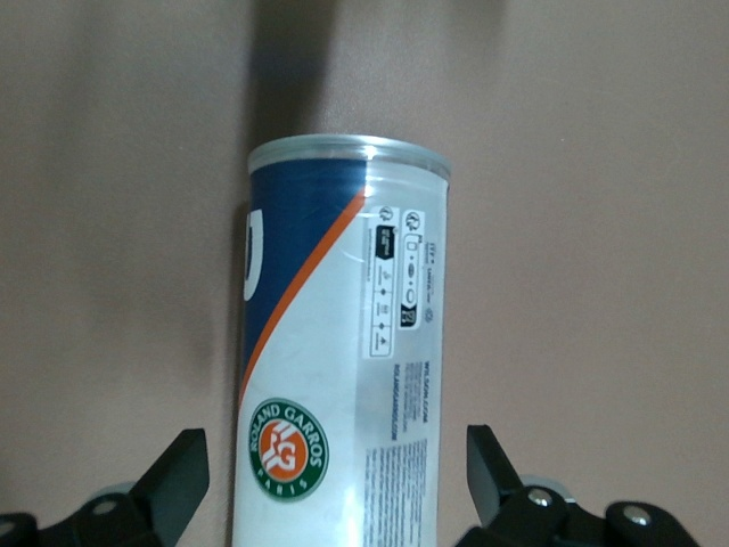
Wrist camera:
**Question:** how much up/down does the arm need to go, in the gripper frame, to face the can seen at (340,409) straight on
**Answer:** 2.4cm up.

